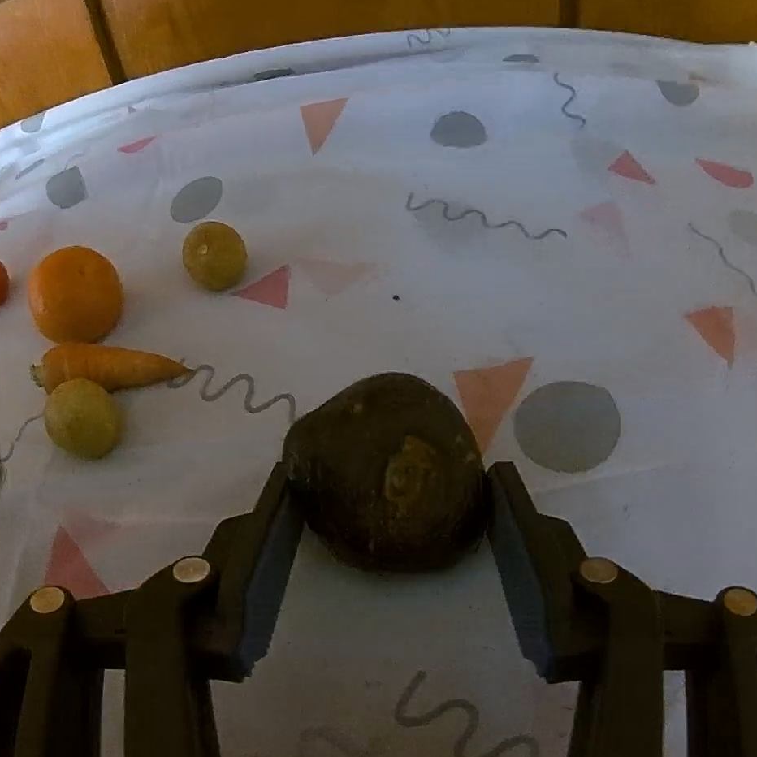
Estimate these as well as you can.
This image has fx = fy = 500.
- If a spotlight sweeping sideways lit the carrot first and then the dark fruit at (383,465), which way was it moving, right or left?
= right
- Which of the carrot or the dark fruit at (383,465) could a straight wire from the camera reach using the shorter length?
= the dark fruit
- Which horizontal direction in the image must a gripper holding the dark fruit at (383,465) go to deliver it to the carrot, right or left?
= left
